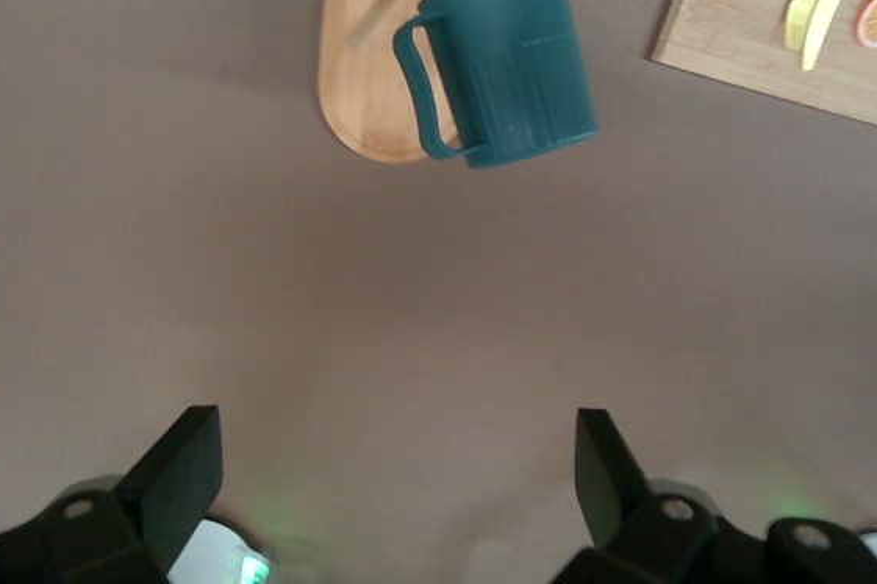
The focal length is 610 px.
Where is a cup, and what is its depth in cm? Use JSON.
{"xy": [499, 25], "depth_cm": 30.5}
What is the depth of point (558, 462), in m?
0.778
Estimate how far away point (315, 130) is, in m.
0.553
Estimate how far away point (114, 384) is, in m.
0.614
